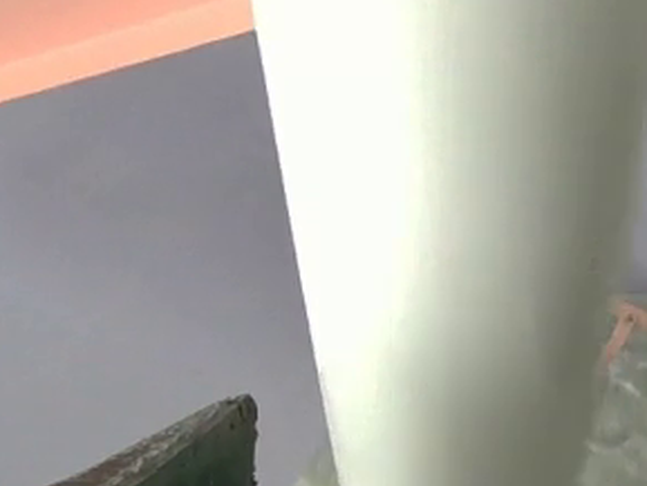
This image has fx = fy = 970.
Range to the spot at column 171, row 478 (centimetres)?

12.2

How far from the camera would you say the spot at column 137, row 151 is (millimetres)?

768

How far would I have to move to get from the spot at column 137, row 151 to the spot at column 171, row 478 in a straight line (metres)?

0.662

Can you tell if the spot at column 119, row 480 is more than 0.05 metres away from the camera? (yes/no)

yes

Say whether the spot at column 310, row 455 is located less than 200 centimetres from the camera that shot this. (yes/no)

yes

